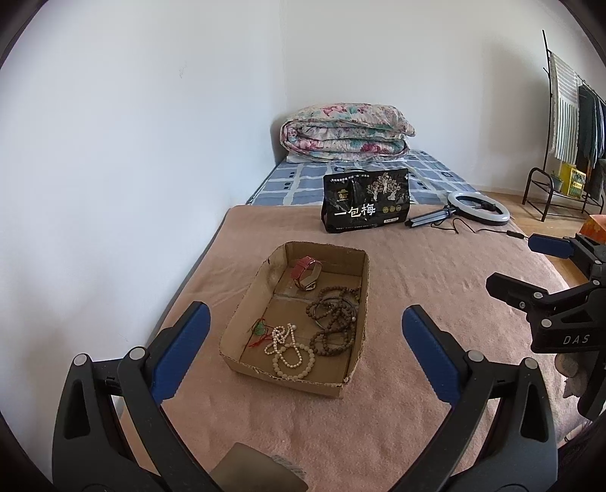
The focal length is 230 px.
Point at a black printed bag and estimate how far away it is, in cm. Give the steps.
Position in the image: (366, 201)
Edges: (362, 170), (367, 228)
Span in pixels = √((367 − 362)² + (228 − 170)²) = 58 px
Actual span ≈ 14.8 cm
Distance = focal length × actual span ÷ span in pixels = 230 × 14.8 ÷ 58 = 58.7 cm
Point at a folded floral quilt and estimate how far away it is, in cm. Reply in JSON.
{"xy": [347, 131], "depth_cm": 113.7}
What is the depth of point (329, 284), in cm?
42.4
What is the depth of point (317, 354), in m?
0.303
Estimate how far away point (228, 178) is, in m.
0.698
